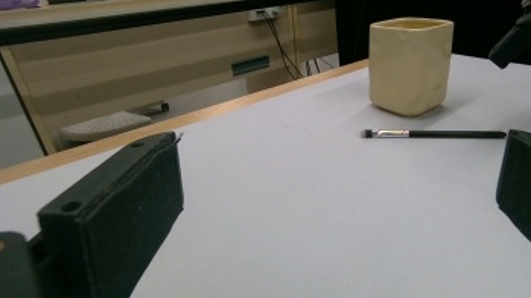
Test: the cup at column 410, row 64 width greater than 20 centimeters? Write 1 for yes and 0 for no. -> 0
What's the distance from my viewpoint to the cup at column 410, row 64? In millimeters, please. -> 382 millimeters
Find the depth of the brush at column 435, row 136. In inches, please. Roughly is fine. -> 14 inches
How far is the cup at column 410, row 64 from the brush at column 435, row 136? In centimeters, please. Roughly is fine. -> 9 centimeters
